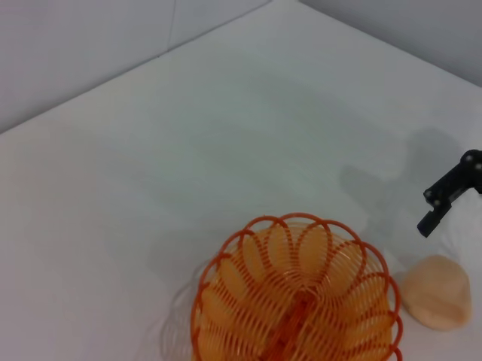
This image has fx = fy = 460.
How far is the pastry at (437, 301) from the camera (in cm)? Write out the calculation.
Physical span ≈ 6.1 cm
Edge pixels: (427, 257), (445, 331)
Span in the image = √((445 − 427)² + (331 − 257)²) = 76 px
Distance = focal length × physical span / span in the image = 460 × 6.1 / 76 = 36.9 cm
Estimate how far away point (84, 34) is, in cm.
44.6
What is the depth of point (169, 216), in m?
0.396
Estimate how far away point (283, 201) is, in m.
0.445
